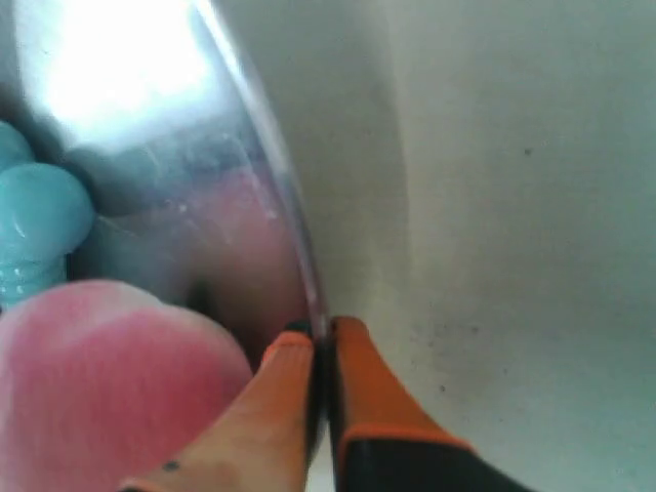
Input: Guess how far the surface at x=416, y=436 is from the lens. Report lengths in cm. Roughly is fine. Leave out the unit.
Output: 7
Input: At what distance from the camera does the surface at x=381, y=142 appear? Report lengths in cm. Roughly is fine. Leave out the unit.
Output: 16
Input: Which one is deeper in the image, the surface at x=604, y=104 or the surface at x=423, y=28?
Output: surface at x=423, y=28
Input: depth of the surface at x=244, y=451
Report lengths in cm. Roughly is fine. Leave out the unit.
Output: 7
